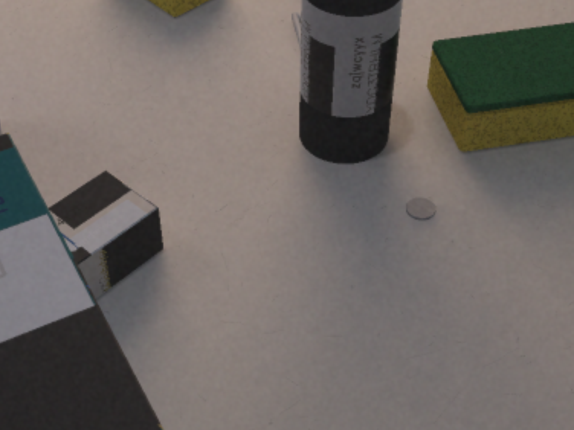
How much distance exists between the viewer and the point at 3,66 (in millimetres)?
722

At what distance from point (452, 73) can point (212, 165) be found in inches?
6.59

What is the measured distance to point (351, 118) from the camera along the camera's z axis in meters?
0.622

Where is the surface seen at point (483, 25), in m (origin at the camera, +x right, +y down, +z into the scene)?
(0.148, -0.144, 0.758)

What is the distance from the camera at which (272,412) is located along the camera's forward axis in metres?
0.519

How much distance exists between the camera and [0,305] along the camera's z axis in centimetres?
28.9

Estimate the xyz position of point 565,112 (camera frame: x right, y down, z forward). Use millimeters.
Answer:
(180, -67, 650)

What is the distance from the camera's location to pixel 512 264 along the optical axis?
591mm

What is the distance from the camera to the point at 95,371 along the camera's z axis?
273 millimetres

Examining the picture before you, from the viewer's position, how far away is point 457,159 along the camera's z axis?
654 mm

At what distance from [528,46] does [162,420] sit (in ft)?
1.158

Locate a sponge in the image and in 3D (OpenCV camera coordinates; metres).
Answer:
(527, 86), at (0.154, -0.083, 0.644)

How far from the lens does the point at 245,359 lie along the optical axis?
0.542m
